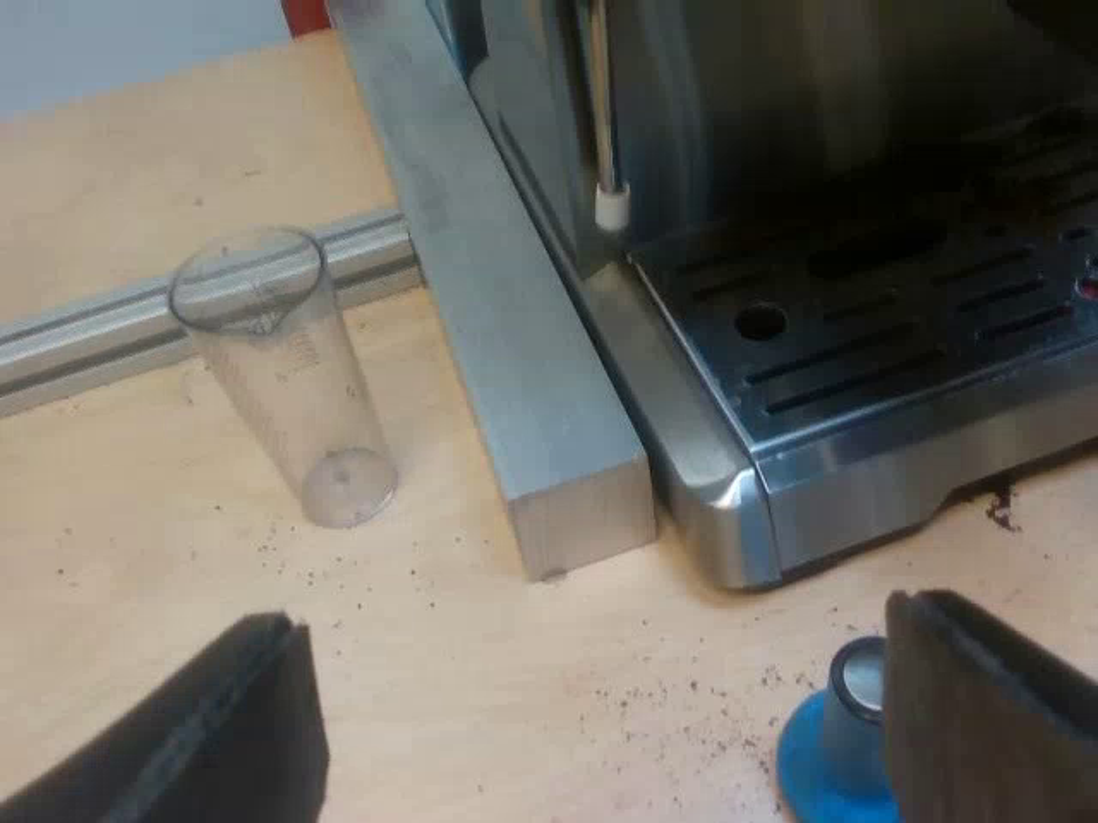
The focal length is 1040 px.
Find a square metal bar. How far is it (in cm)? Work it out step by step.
Position in the image: (498, 309)
Edges: (433, 294), (548, 254)
Size in pixels = sqrt((548 - 433)^2 + (294 - 254)^2) = 122 px
True size ≈ 5.0 cm
Distance = focal length * true size / size in pixels = 1040 * 5.0 / 122 = 42.6 cm
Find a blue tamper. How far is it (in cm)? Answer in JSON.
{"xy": [832, 755], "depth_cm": 29.5}
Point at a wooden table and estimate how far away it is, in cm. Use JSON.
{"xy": [155, 566], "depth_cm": 41.9}
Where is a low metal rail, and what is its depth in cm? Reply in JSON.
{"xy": [103, 326], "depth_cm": 48.9}
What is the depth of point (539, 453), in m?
0.362
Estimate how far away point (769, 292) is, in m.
0.390
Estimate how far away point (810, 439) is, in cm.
34.3
